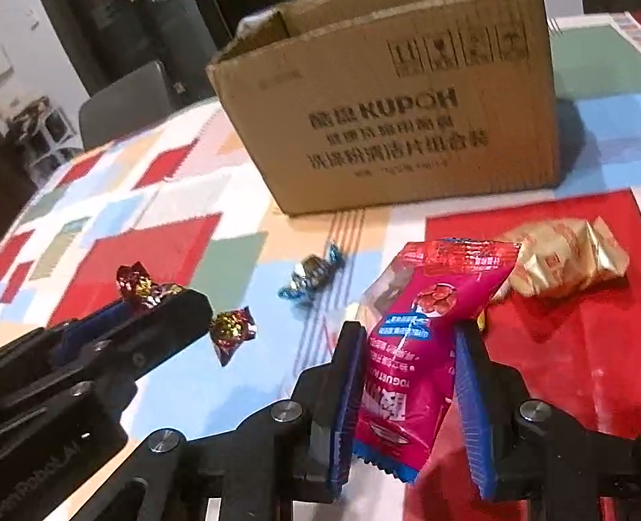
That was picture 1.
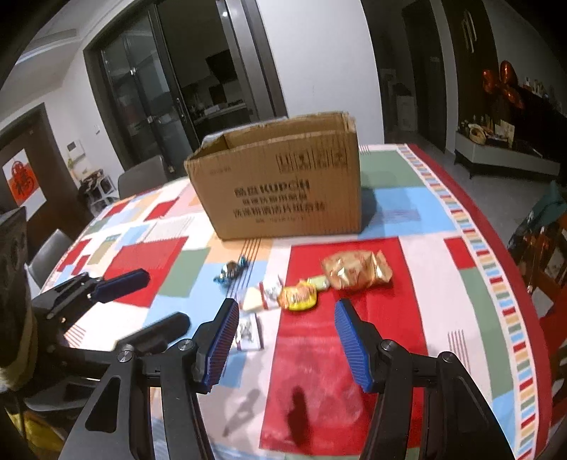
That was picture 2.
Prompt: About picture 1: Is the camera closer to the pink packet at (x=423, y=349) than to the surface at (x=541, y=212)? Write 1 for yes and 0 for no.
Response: 1

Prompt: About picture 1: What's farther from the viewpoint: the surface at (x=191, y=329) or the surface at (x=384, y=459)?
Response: surface at (x=191, y=329)

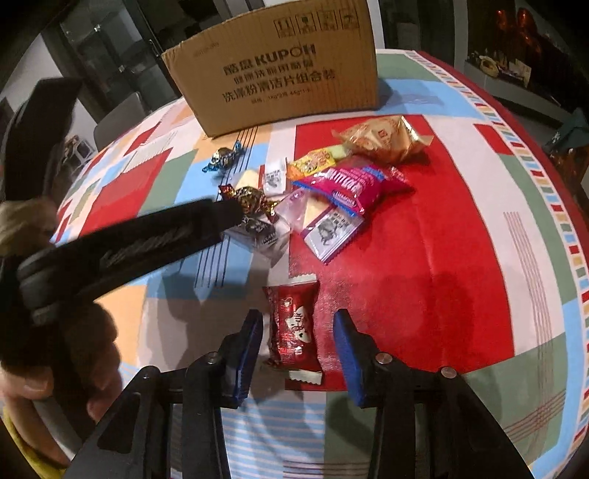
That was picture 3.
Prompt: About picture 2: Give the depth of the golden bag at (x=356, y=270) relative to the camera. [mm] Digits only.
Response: 215

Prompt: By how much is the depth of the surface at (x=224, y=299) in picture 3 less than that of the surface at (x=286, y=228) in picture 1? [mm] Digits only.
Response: 204

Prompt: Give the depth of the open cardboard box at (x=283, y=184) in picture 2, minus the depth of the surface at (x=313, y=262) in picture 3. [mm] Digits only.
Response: 112

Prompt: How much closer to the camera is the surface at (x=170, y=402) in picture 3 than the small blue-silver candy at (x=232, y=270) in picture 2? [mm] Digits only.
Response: 226

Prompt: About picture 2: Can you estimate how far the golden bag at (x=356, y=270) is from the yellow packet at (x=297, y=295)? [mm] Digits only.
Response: 68

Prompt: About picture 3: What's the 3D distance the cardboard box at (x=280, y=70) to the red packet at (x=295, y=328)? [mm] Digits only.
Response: 247

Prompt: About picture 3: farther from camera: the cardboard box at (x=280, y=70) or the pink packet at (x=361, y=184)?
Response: cardboard box

